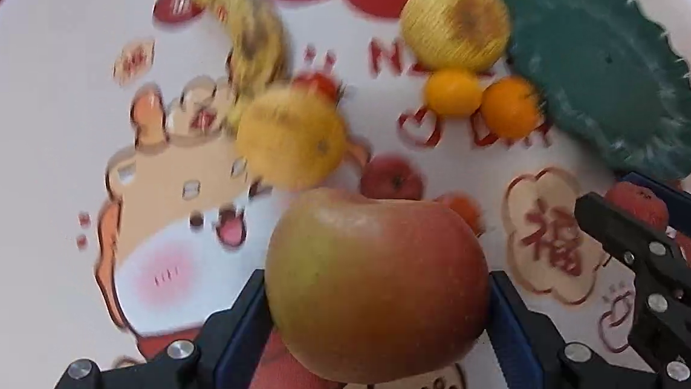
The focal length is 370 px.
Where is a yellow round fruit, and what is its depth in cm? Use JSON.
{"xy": [291, 140], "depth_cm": 16.3}
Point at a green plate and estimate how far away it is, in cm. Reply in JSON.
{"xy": [613, 82], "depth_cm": 26.5}
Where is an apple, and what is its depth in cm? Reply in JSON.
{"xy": [375, 290], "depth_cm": 8.1}
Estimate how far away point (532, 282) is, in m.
0.20
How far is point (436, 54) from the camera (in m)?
0.22
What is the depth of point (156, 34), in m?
0.23
